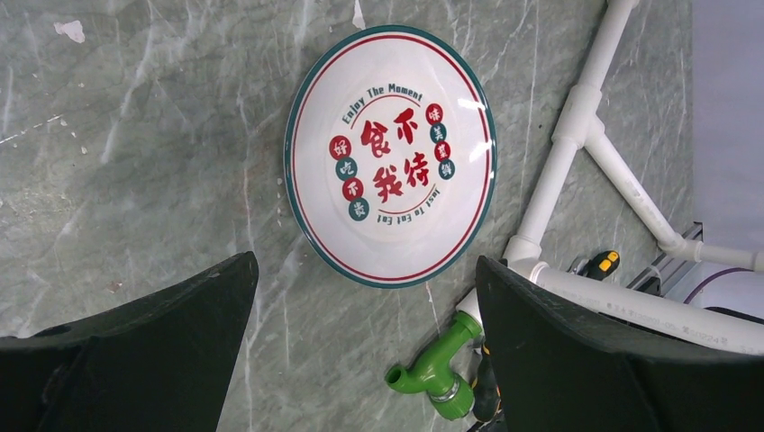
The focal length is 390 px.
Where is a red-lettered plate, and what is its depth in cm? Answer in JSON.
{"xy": [391, 146], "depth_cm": 31.4}
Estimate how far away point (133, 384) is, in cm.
7.6
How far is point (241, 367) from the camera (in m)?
0.27
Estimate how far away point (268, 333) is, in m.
0.28
